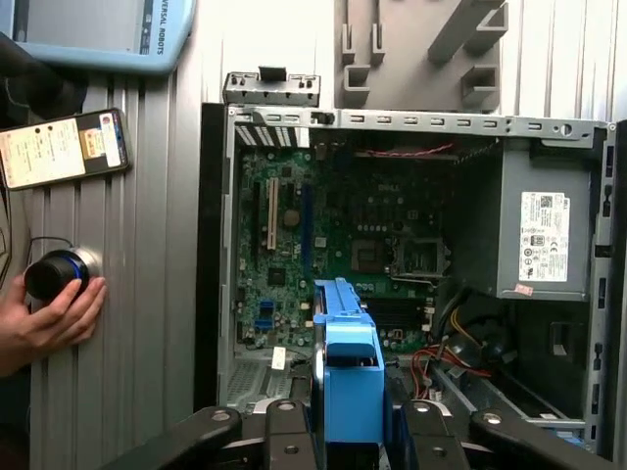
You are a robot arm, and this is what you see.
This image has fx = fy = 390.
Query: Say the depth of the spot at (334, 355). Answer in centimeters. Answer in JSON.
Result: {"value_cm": 14.1}
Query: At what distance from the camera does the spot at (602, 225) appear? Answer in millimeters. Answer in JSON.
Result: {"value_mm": 325}
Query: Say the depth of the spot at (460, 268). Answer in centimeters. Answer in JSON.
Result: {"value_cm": 42.1}
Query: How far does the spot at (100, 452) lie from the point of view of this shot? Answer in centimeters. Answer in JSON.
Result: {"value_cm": 50.0}
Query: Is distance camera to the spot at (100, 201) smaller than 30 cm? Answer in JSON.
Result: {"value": false}
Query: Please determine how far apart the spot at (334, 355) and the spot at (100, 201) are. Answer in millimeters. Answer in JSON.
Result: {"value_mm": 459}
